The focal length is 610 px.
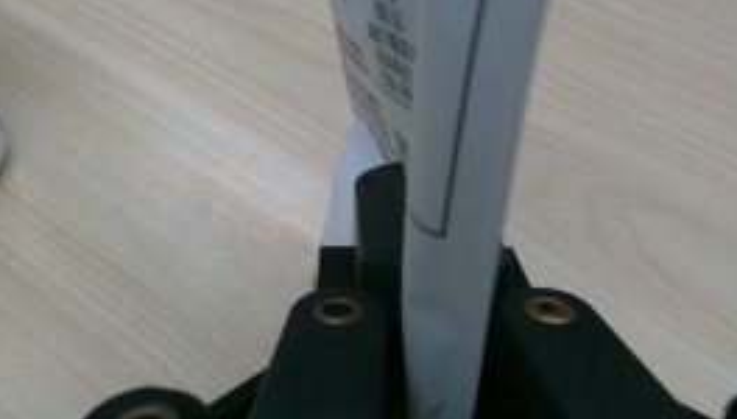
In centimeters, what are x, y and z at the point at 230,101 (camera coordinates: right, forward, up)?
(-4.7, 20.3, 3.7)

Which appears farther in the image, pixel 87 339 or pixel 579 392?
pixel 87 339

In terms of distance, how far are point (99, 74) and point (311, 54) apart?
0.074 m

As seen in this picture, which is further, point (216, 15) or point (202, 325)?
point (216, 15)

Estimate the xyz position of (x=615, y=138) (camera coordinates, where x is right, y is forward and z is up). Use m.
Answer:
(0.087, 0.214, 0.025)

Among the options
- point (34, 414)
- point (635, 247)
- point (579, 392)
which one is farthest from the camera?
point (635, 247)

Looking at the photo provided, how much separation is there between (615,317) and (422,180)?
14.0 cm

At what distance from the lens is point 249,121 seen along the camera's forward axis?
0.655 ft

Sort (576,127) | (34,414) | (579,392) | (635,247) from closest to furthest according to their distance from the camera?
(579,392) → (34,414) → (635,247) → (576,127)

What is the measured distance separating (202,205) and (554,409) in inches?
5.43

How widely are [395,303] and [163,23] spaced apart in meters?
0.180

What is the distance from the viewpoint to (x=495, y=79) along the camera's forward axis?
47 millimetres

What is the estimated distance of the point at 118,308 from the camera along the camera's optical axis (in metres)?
0.160

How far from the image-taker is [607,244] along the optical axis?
0.618 ft

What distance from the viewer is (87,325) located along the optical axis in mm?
156

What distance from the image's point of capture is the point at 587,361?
0.066 metres

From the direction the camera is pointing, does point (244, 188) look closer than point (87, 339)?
No

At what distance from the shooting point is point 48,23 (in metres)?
0.214

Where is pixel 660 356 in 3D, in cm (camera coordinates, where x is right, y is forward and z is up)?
(8.0, 17.0, -4.0)

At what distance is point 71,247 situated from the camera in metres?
0.168

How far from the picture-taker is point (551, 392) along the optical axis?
0.062m

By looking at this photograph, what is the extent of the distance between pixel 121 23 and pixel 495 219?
205mm
